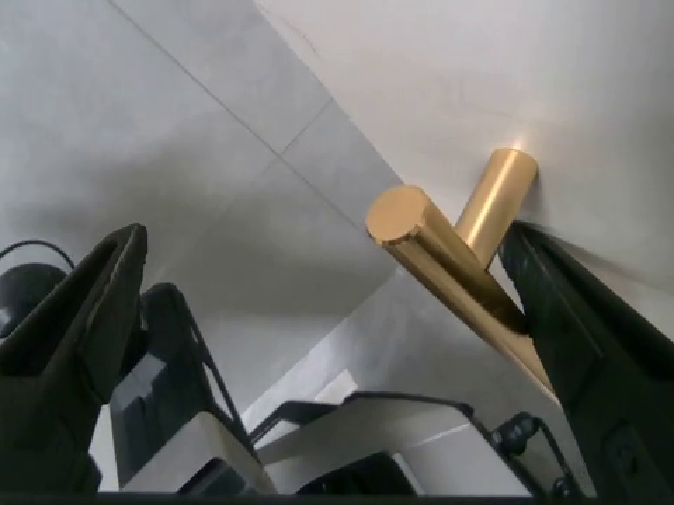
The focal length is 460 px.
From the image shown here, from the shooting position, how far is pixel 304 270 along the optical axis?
0.798m

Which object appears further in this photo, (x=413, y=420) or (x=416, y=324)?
(x=416, y=324)

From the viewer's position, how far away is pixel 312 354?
99.7cm

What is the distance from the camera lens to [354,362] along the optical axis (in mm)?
931

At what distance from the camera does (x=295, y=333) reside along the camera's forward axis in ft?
2.969

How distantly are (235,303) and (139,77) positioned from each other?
1.369 ft

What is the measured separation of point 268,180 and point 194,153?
4.53 inches

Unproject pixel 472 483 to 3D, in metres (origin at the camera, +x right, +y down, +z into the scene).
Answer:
(0.161, 0.277, 0.568)

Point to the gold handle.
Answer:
[459, 267]

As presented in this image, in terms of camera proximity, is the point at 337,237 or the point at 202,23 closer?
the point at 202,23

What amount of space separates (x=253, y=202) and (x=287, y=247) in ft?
0.374

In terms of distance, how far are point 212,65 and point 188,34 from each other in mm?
41

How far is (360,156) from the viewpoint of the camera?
0.668 metres

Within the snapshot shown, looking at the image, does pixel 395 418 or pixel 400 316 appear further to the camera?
pixel 400 316

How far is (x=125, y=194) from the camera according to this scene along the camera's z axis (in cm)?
57.5

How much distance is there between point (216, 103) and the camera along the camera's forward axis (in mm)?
538

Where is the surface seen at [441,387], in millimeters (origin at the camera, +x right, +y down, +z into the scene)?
(176, 232, 807)

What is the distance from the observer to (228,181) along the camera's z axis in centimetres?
62.3
